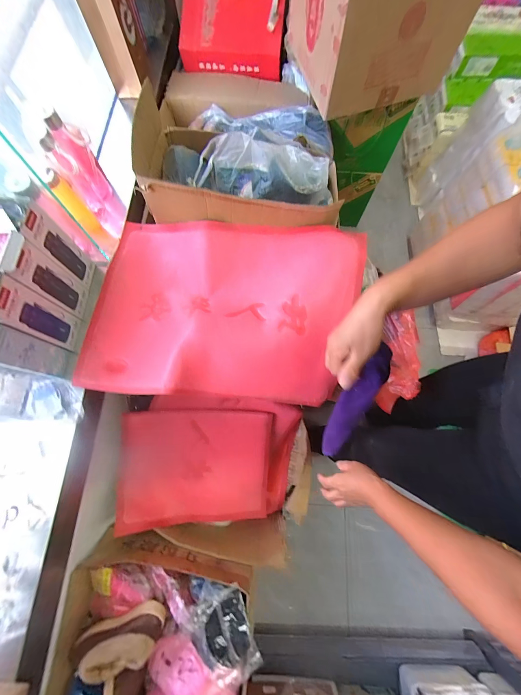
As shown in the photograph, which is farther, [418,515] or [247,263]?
[247,263]

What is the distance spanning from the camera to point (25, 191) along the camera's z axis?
0.542m

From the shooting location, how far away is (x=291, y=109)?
94.3 cm

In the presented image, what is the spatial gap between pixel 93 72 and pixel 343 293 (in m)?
1.095

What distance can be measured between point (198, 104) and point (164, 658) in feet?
5.538

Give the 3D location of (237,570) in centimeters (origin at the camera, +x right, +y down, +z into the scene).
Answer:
(-6.2, 58.9, 71.4)

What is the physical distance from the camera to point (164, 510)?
79.0cm

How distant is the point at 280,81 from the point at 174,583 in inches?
63.47

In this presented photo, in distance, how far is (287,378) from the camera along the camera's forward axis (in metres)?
0.621

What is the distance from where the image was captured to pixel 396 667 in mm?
838

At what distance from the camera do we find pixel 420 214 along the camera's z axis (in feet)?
4.755

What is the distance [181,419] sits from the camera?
836mm

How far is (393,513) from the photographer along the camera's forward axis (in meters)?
0.408

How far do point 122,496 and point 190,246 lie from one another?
71.0 centimetres

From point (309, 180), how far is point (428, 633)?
1.488 m

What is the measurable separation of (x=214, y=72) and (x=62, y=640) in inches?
69.56

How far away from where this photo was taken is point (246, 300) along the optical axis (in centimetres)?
64.5

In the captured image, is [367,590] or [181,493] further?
[367,590]

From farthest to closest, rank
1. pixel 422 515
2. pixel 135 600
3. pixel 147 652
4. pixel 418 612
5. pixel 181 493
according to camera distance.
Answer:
1. pixel 418 612
2. pixel 181 493
3. pixel 135 600
4. pixel 147 652
5. pixel 422 515

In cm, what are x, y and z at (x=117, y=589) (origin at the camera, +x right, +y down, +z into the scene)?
(-34.4, 58.1, 65.1)

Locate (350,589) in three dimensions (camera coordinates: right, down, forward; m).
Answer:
(0.351, 0.938, 1.051)

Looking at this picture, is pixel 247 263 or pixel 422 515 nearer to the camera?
pixel 422 515

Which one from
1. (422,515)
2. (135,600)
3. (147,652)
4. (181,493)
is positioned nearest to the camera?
(422,515)
